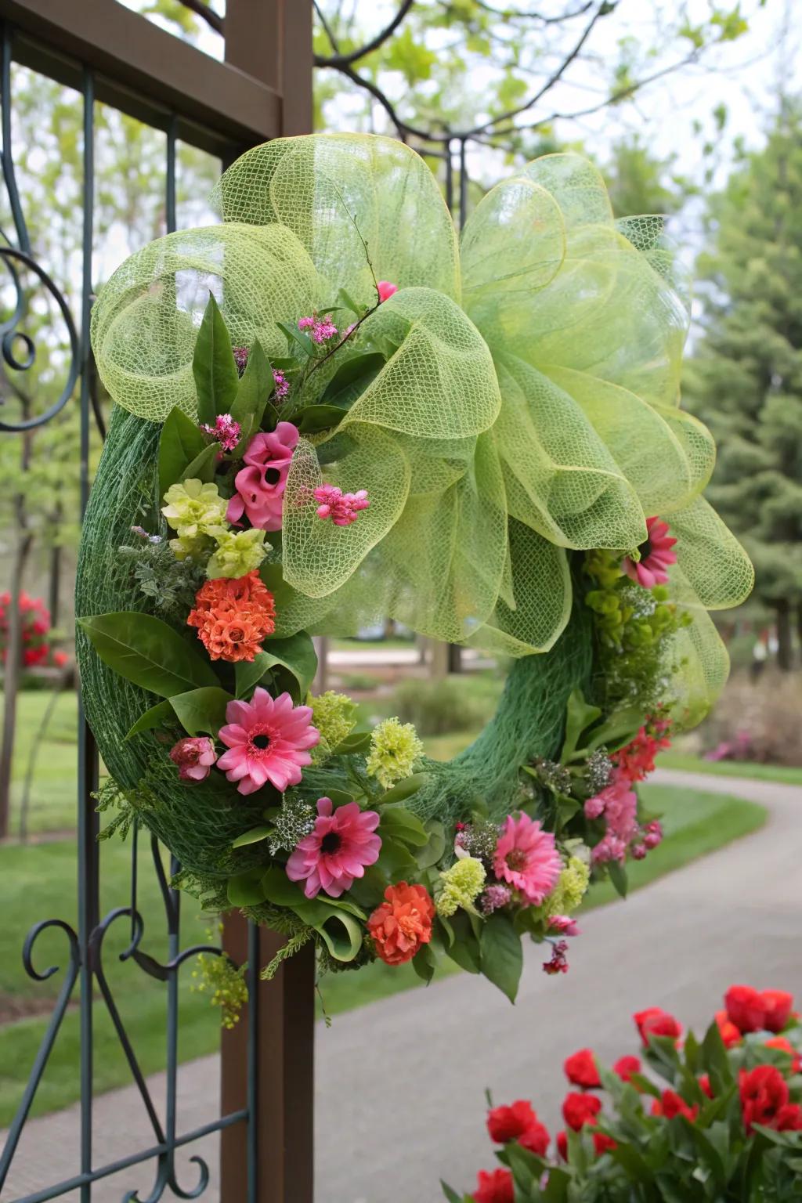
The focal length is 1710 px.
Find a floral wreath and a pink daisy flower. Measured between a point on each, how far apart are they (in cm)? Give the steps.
Floral wreath: pixel (408, 520), depth: about 130.6 cm
Pink daisy flower: pixel (336, 850), depth: about 122.4 cm
Difference in the image plane: about 24.5 cm
Depth difference = 130.6 - 122.4 = 8.2 cm
Straight-line distance = sqrt(difference in the image plane^2 + depth difference^2) = sqrt(24.5^2 + 8.2^2) = 25.8 cm
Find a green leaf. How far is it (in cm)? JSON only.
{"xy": [147, 652], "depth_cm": 118.4}
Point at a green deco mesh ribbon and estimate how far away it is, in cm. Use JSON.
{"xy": [449, 404], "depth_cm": 121.8}
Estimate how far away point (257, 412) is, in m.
1.213
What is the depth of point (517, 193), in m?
1.346
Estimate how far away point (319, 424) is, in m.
1.241
